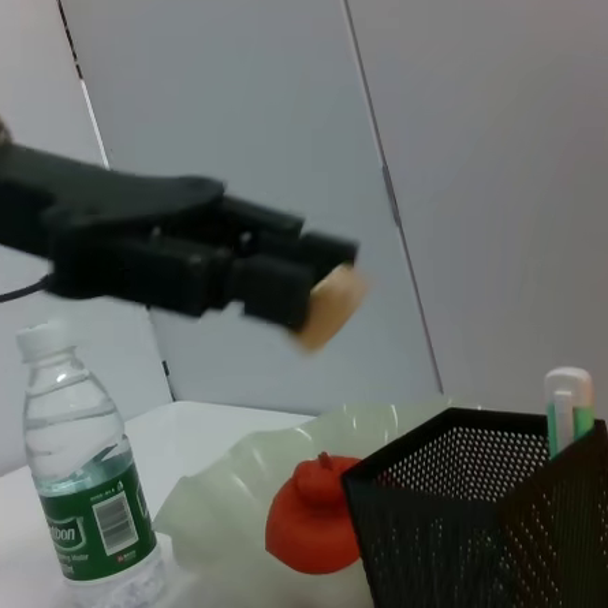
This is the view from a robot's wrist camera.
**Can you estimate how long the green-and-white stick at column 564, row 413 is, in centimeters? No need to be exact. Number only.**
3

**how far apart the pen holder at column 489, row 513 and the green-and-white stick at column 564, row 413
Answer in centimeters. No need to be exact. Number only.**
6

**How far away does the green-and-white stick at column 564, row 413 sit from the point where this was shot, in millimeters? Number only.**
302

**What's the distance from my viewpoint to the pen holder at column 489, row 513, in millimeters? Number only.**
267

